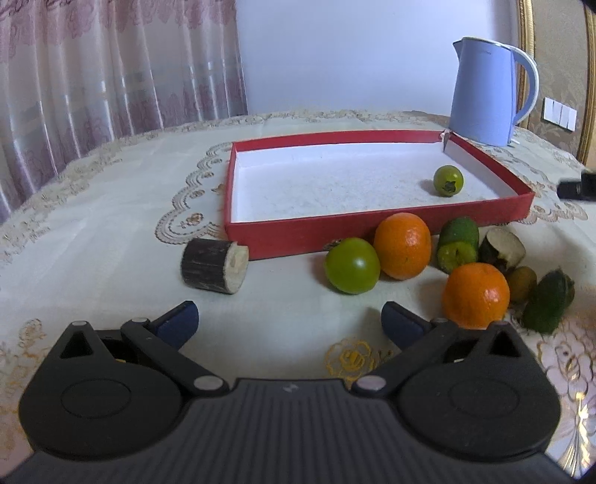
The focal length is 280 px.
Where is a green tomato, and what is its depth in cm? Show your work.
Location: (352, 266)
Endpoints: (343, 240), (361, 293)
Span in the image = √((361 − 343)² + (293 − 240)²) = 56 px
Physical span ≈ 3.4 cm
Depth = focal length × physical span / span in the image = 280 × 3.4 / 56 = 17.0 cm
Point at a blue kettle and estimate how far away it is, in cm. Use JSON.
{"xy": [485, 115], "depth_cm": 41.9}
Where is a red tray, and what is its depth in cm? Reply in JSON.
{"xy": [298, 194], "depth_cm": 27.4}
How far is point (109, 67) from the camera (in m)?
0.620
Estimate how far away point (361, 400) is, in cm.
5.4
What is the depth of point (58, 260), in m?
0.211
